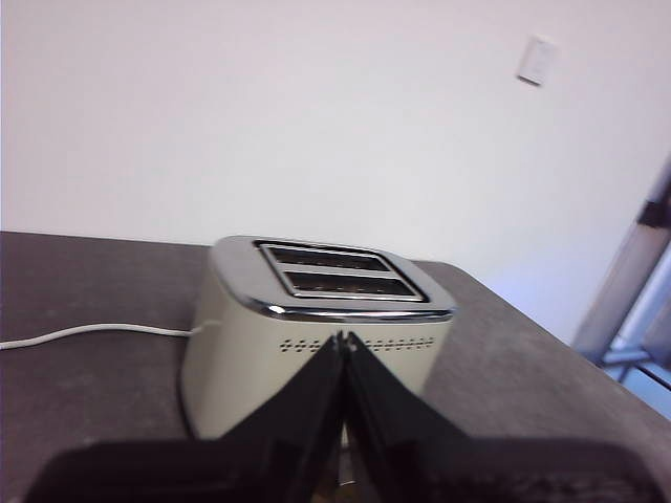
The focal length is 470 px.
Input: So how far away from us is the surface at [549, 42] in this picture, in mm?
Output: 1026
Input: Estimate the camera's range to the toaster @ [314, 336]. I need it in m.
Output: 0.400
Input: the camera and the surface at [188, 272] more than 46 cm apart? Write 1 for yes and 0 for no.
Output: 1
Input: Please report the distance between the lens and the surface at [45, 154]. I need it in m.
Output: 0.697
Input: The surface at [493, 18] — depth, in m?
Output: 0.936
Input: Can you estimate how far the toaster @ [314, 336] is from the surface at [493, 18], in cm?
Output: 81.7
